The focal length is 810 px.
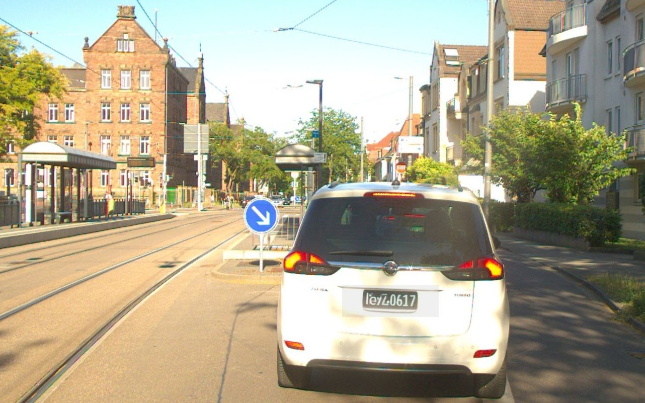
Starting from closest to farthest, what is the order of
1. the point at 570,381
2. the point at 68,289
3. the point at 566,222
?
the point at 570,381 < the point at 68,289 < the point at 566,222

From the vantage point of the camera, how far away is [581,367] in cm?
762

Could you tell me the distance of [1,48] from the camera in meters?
56.8

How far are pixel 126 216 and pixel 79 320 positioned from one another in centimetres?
3632

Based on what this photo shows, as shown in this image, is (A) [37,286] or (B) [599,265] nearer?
(A) [37,286]

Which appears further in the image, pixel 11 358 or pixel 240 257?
pixel 240 257

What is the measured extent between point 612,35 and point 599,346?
89.8ft

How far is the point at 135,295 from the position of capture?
12.7 metres

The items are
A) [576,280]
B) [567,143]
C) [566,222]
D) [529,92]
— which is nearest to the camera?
[576,280]

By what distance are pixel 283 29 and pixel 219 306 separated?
1141cm

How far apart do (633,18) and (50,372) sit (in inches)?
1098

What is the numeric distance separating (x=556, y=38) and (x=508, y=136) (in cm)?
911

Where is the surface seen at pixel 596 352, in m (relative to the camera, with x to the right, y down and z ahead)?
(2.88, 1.51, 8.43)

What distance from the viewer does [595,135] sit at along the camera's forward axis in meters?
29.0

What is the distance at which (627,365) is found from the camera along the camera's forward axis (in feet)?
25.5

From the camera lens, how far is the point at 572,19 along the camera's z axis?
39688 mm

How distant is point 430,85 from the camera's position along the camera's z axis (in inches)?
2797

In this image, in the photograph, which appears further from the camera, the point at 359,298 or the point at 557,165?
the point at 557,165

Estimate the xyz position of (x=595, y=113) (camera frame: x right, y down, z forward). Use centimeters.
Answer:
(1161, -355, 3406)

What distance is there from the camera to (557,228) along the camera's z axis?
25891 millimetres

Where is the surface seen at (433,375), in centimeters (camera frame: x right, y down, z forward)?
(96, 143, 698)

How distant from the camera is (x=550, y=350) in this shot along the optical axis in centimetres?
849

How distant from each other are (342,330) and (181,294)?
7399 mm
